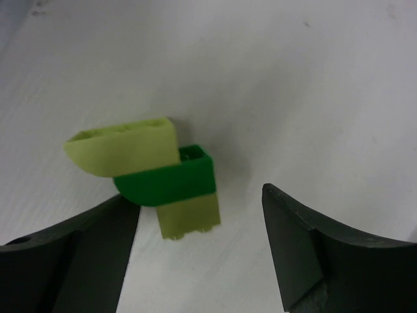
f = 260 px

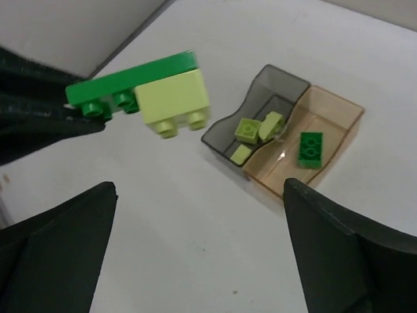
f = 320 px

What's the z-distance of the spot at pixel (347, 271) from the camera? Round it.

~0.08 m

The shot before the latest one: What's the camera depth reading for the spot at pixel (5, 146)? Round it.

~0.13 m

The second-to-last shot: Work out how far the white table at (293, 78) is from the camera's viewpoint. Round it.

~0.16 m

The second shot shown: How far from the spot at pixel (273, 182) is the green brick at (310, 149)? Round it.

~0.07 m

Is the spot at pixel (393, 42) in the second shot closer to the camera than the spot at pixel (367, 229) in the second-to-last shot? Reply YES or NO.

NO

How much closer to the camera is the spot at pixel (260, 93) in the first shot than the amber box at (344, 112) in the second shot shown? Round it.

0.27 m

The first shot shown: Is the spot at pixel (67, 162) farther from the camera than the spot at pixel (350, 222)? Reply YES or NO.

NO

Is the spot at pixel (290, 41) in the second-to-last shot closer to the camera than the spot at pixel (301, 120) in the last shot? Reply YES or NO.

YES

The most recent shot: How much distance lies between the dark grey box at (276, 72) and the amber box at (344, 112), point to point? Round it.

~0.11 m

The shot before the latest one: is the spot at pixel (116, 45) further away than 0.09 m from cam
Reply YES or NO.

YES

